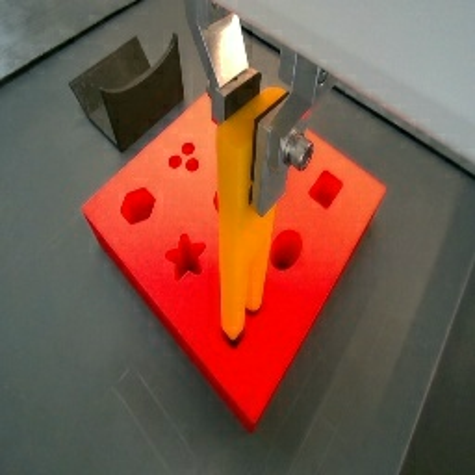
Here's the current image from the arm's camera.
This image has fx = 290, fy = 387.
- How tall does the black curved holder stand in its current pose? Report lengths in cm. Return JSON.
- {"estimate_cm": 6.6}
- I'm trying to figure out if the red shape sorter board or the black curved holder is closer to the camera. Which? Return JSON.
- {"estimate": "red shape sorter board"}
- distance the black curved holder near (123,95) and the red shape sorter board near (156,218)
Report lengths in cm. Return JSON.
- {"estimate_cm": 14.8}
